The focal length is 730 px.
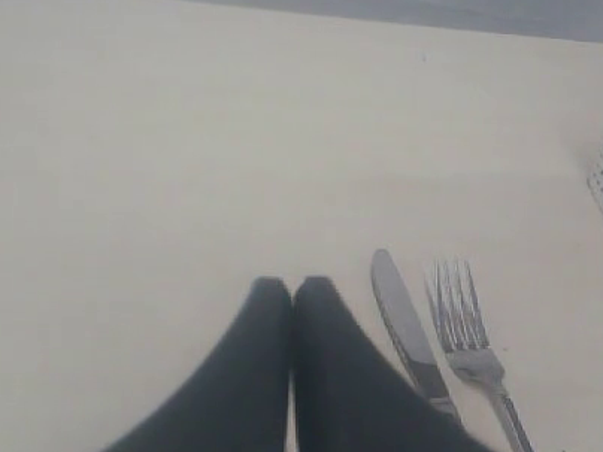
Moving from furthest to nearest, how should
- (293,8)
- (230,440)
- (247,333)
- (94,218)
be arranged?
(293,8) > (94,218) > (247,333) > (230,440)

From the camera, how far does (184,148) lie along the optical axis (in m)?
0.47

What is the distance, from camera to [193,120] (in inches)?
19.67

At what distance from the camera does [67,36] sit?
0.57 metres

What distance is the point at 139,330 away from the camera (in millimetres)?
352

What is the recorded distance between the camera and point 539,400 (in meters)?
0.36

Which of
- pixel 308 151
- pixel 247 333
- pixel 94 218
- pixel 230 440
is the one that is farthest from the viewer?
pixel 308 151

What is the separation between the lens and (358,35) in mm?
649

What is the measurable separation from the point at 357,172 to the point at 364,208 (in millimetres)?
38

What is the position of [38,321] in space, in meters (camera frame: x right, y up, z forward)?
(-0.122, -0.044, 0.349)

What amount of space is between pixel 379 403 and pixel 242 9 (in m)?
0.62

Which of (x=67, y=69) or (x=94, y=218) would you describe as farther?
(x=67, y=69)

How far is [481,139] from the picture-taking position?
0.54m

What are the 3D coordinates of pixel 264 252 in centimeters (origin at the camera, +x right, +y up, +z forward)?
(-2.0, -1.4, 40.5)

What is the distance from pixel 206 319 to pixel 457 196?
0.20m

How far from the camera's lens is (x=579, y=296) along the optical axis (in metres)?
0.42

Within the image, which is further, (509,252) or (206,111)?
(206,111)

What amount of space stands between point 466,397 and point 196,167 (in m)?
0.21

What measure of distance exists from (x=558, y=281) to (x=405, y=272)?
0.09 meters

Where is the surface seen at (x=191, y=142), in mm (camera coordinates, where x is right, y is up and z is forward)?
(-72, 55, 477)

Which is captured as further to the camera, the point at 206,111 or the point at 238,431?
the point at 206,111

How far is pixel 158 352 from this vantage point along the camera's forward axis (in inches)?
13.49

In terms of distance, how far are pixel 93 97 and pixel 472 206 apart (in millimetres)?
267
